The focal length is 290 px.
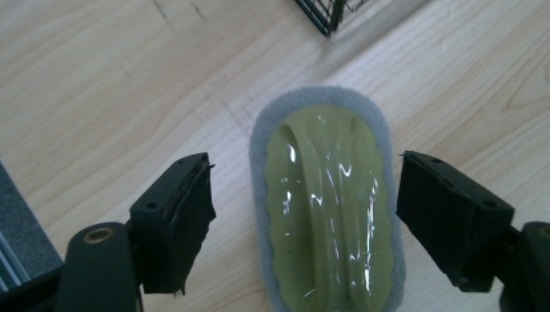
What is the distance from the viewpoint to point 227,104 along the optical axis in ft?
0.637

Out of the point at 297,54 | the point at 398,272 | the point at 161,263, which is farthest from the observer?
the point at 297,54

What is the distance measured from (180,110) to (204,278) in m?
0.112

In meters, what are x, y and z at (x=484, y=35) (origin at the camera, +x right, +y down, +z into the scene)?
(0.133, -0.077, 0.182)

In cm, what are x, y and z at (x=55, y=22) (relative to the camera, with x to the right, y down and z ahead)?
(-16.2, -9.9, 21.2)

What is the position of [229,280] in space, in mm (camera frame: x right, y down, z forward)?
(-29, 79, 183)

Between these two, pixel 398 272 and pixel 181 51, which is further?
pixel 181 51

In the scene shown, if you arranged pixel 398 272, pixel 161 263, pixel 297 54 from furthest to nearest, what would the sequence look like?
pixel 297 54 > pixel 398 272 > pixel 161 263

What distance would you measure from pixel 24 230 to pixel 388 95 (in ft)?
0.866

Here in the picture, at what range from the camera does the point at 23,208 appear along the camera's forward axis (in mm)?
202

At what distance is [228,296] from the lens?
0.599ft

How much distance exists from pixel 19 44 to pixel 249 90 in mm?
178

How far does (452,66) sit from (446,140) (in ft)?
0.158

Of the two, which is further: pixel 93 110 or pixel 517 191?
pixel 93 110

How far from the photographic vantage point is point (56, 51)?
0.210 meters

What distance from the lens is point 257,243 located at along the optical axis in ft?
0.603

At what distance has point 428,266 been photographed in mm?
173

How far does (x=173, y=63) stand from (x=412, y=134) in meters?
0.166

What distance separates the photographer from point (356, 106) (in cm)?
18.6

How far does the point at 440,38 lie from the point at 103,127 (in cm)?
23.4

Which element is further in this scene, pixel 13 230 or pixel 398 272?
pixel 13 230

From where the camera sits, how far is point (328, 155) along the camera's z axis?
14.3cm

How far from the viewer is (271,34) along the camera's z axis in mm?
196
